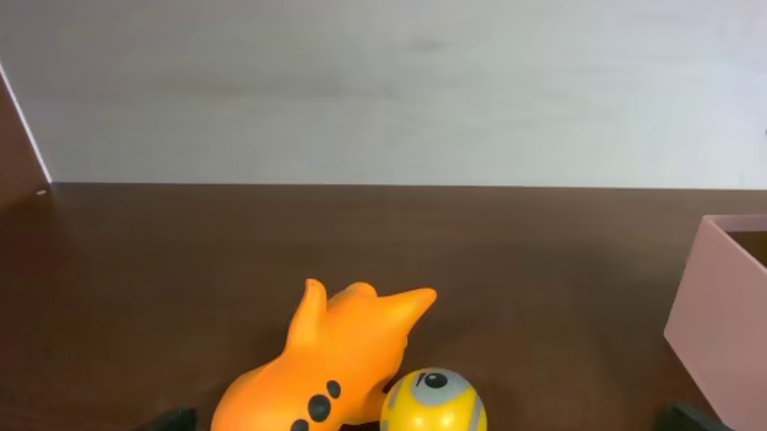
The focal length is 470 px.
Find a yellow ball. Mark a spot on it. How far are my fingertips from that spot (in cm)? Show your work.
Where the fingertips would meet: pixel (428, 429), depth ≈ 9.5 cm
Yellow ball: pixel (432, 421), depth ≈ 23.4 cm
Forward = object depth - fingertip depth = 23.4 - 9.5 = 13.9 cm
Right of the fingertips ≈ 0.1 cm
Down from the fingertips ≈ 4.5 cm
Distance = √(forward² + right² + down²) = √(13.9² + 0.1² + 4.5²) = 14.6 cm
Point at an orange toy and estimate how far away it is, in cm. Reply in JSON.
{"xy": [312, 392], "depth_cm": 24.9}
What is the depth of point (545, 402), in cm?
30.9
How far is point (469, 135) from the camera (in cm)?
58.4
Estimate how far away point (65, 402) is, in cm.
30.9
